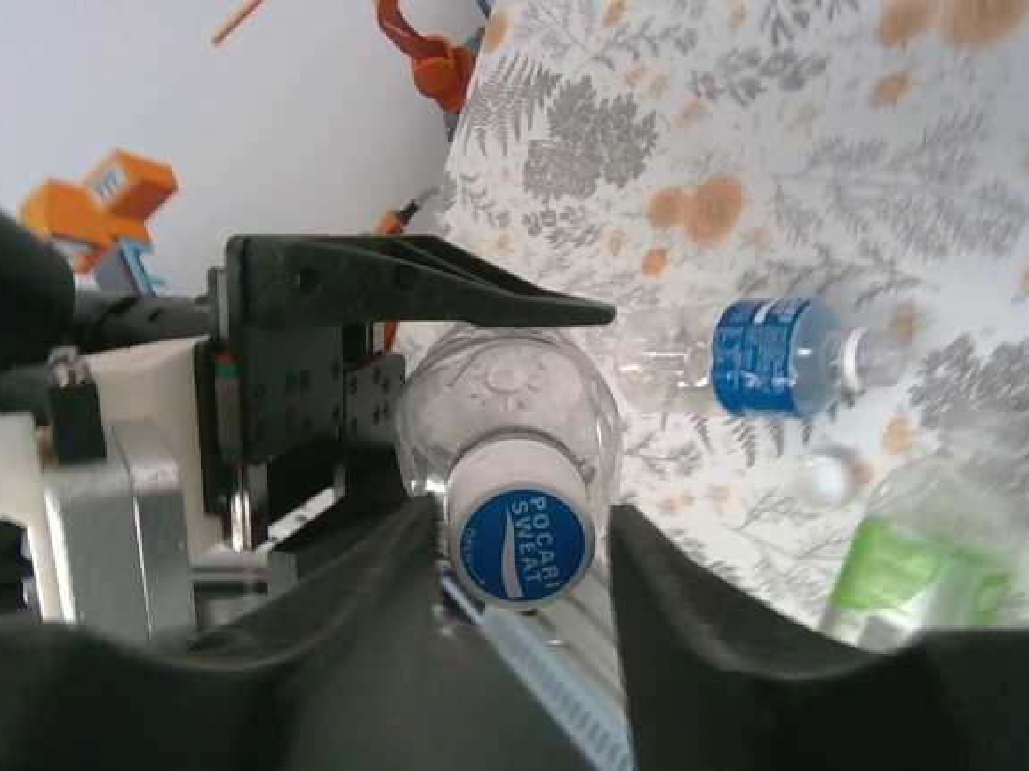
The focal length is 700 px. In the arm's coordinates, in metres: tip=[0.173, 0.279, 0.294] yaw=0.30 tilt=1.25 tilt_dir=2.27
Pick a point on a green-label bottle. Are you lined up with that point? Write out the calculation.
Green-label bottle: at (910, 553)
Spot straight below the gripper: (938, 536)
Offset right in the image: about -0.010 m
Offset up in the image: about -0.007 m
Image right, in the arm's axes = (cos(yaw), sin(yaw)) = (cos(0.30), sin(0.30)) = (0.955, 0.296)
Image up, in the arm's axes = (-sin(yaw), cos(yaw)) = (-0.296, 0.955)
Move = offset right * image right + offset up * image up = -0.010 * (0.955, 0.296) + (-0.007) * (-0.296, 0.955) = (-0.007, -0.010) m
Goal = tip + move = (0.173, 0.279) + (-0.007, -0.010) = (0.166, 0.269) m
Distance to move = sqrt((-0.007)^2 + (-0.010)^2) = 0.012 m
Lined up (within 0.02 m)? 0.012 < 0.02, so yes
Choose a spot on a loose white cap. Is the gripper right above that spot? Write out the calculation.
Loose white cap: at (825, 476)
Spot straight below the gripper: (938, 536)
Offset right in the image: about -0.073 m
Offset up in the image: about 0.035 m
Image right, in the arm's axes = (cos(yaw), sin(yaw)) = (cos(0.30), sin(0.30)) = (0.955, 0.296)
Image up, in the arm's axes = (-sin(yaw), cos(yaw)) = (-0.296, 0.955)
Move = offset right * image right + offset up * image up = -0.073 * (0.955, 0.296) + 0.035 * (-0.296, 0.955) = (-0.080, 0.012) m
Goal = tip + move = (0.173, 0.279) + (-0.080, 0.012) = (0.093, 0.291) m
Distance to move = sqrt((-0.080)^2 + 0.012^2) = 0.081 m
Lined up (within 0.02 m)? 0.081 >= 0.02, so no
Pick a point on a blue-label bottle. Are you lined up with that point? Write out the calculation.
Blue-label bottle: at (768, 356)
Spot straight below the gripper: (938, 536)
Offset right in the image: about -0.067 m
Offset up in the image: about 0.092 m
Image right, in the arm's axes = (cos(yaw), sin(yaw)) = (cos(0.30), sin(0.30)) = (0.955, 0.296)
Image up, in the arm's axes = (-sin(yaw), cos(yaw)) = (-0.296, 0.955)
Move = offset right * image right + offset up * image up = -0.067 * (0.955, 0.296) + 0.092 * (-0.296, 0.955) = (-0.091, 0.068) m
Goal = tip + move = (0.173, 0.279) + (-0.091, 0.068) = (0.082, 0.347) m
Distance to move = sqrt((-0.091)^2 + 0.068^2) = 0.114 m
Lined up (within 0.02 m)? 0.114 >= 0.02, so no
